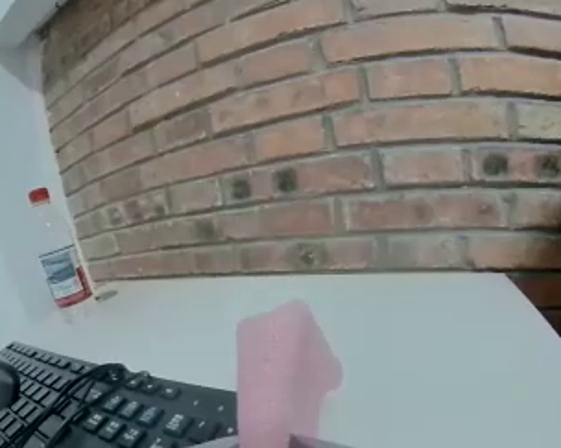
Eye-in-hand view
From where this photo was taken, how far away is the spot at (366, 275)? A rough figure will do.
40 centimeters
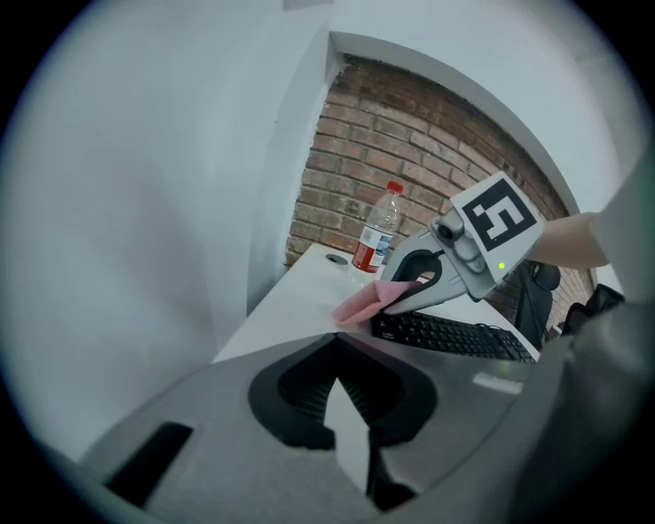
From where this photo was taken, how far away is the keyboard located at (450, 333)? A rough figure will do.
20 centimeters
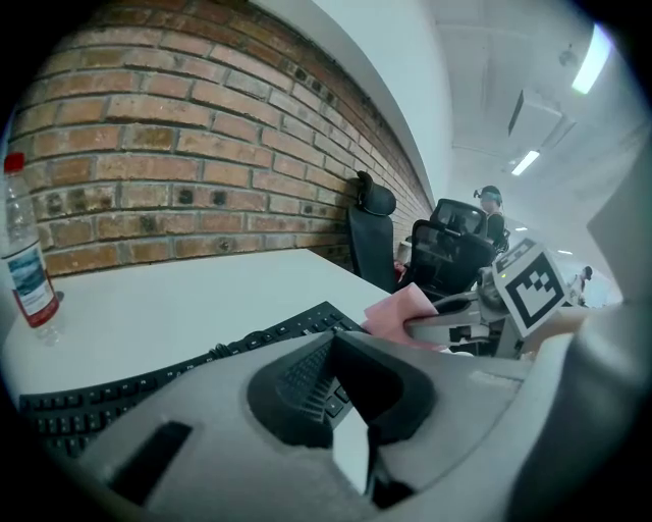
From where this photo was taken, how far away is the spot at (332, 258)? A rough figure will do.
75 centimeters
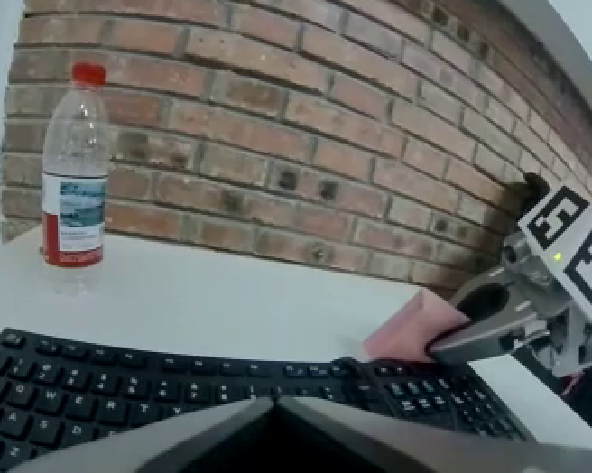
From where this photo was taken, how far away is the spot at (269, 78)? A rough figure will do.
41 centimeters
